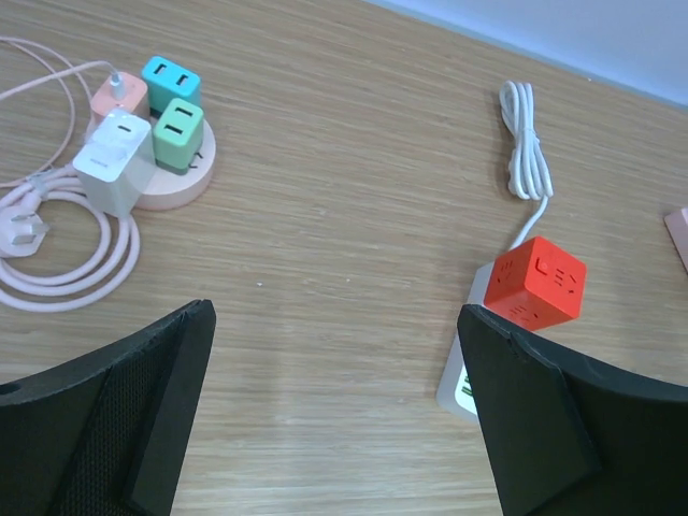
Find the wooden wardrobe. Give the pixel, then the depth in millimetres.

no wooden wardrobe in view

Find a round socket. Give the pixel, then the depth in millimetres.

(173, 186), 340 mm

